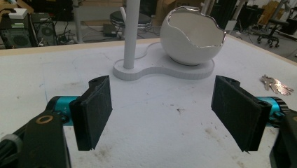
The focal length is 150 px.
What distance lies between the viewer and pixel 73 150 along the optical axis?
165 mm

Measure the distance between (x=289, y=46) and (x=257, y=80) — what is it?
353.4 centimetres

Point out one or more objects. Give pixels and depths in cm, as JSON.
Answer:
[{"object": "keys", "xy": [277, 85], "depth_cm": 35.4}, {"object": "holder", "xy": [165, 69], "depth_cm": 31.3}]

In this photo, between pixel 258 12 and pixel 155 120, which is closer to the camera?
pixel 155 120

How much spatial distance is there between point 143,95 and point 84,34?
2084 mm

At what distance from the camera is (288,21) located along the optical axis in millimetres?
3051

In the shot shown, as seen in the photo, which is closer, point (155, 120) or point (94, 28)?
point (155, 120)

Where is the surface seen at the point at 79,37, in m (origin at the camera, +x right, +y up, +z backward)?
(-0.773, 0.514, -1.693)

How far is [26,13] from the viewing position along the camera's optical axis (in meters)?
1.325

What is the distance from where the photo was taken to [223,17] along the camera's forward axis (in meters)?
2.289

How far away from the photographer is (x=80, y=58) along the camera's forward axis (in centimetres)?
32.1

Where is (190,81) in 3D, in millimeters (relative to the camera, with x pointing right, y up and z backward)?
(86, 5, -310)

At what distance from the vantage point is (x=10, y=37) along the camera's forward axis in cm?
109.9

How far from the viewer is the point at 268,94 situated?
1.037 feet

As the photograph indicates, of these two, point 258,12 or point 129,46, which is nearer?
point 129,46

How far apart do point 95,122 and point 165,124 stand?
147 mm

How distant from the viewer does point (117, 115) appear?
0.697 feet

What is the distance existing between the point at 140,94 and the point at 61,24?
2.433 metres
